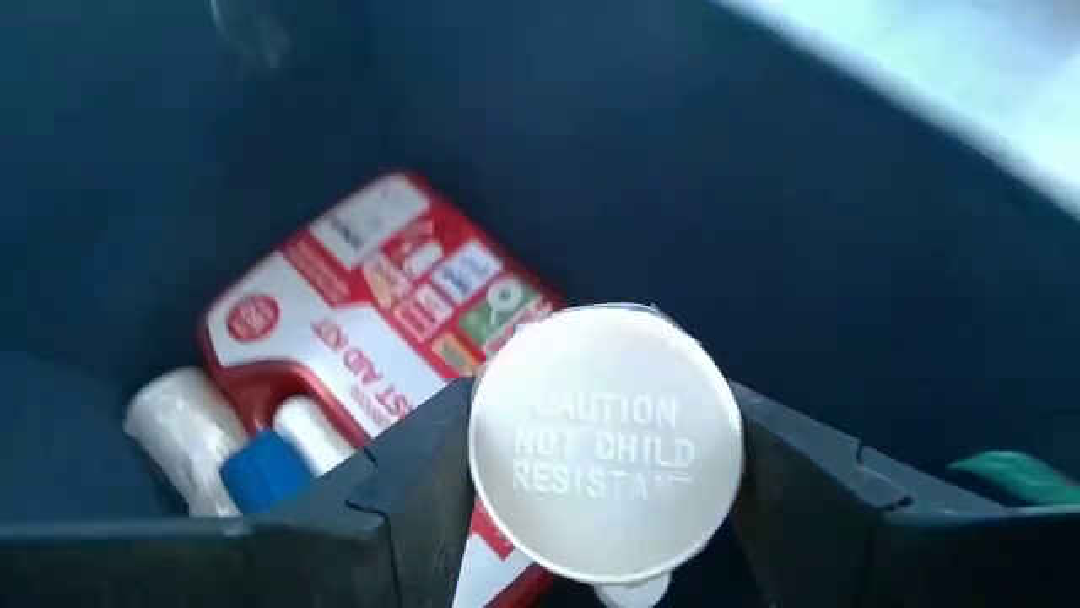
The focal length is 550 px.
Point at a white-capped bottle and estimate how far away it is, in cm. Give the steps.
Position in the image: (606, 443)
Edge pixels: (469, 445), (743, 445)
Apparent size = 743 - 469 = 274 px
Real size: about 4.5 cm
Depth = focal length * real size / apparent size = 550 * 4.5 / 274 = 9.0 cm
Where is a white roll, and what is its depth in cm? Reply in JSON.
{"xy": [178, 428], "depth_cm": 28.0}
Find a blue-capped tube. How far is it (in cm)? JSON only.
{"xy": [272, 465], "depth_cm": 27.2}
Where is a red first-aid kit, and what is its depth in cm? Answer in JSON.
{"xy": [363, 313], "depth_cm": 31.2}
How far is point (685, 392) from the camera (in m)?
0.09
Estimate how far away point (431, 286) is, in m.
0.32
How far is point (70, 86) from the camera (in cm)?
22.6
